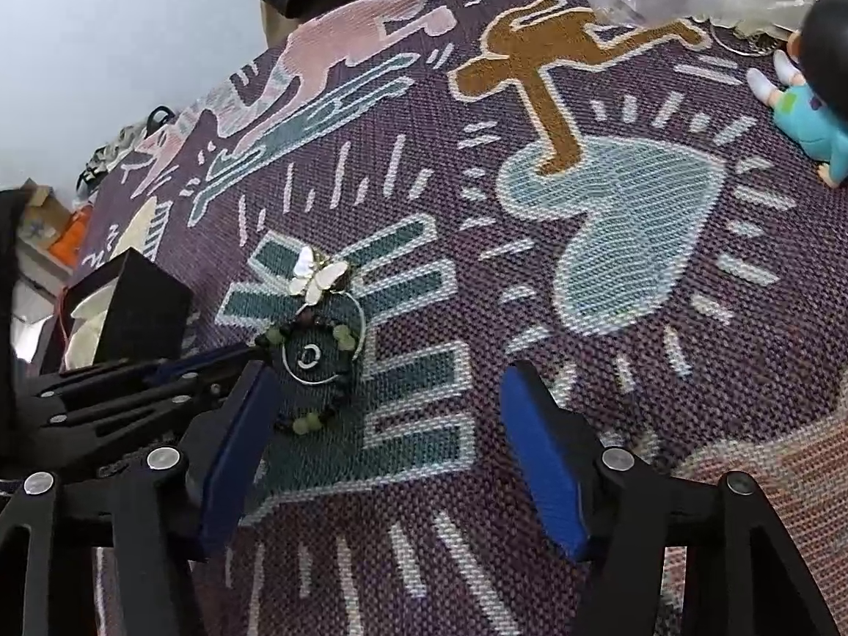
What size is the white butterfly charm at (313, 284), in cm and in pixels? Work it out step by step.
Real size ≈ 2.8 cm
Edge pixels: (305, 303), (326, 257)
Size in pixels = √((326 - 305)² + (303 - 257)²) = 51 px
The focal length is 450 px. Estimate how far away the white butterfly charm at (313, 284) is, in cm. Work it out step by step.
Depth = focal length × real size / size in pixels = 450 × 2.8 / 51 = 24.7 cm
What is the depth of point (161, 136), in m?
0.518
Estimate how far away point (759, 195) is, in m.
0.143
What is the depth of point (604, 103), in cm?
21.5
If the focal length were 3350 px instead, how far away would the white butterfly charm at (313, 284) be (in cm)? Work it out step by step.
Depth = focal length × real size / size in pixels = 3350 × 2.8 / 51 = 183.9 cm
